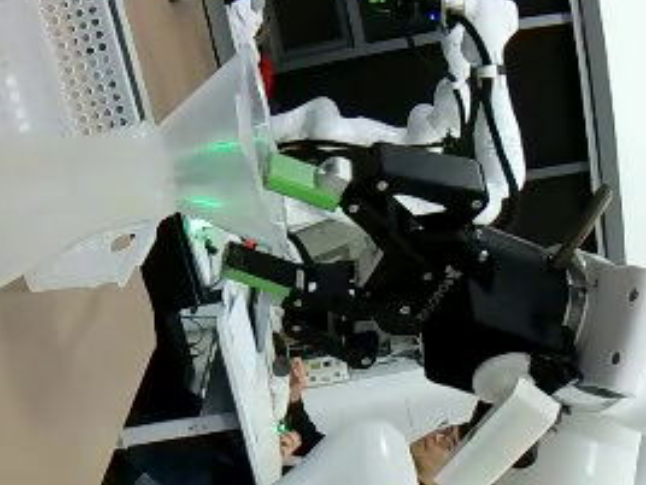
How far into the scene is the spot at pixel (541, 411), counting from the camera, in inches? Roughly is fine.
15 in
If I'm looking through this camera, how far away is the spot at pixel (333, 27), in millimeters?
4588 mm
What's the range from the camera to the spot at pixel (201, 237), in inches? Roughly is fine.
76 in
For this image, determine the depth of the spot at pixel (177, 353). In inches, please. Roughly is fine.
104 in
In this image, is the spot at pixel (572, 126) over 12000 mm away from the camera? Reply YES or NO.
NO
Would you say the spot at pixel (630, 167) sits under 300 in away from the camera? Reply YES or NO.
YES
